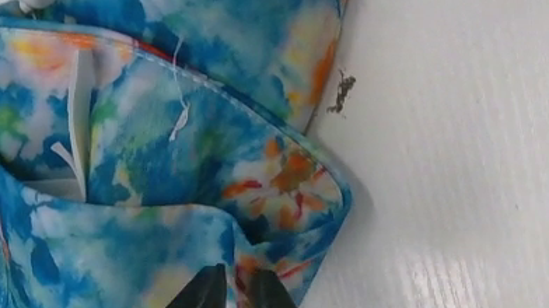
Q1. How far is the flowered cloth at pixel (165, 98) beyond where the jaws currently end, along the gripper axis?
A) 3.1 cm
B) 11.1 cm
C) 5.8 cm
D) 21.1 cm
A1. A) 3.1 cm

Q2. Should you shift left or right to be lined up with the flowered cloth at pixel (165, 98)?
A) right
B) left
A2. B) left

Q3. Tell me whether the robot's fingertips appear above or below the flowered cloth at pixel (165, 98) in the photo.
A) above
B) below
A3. B) below

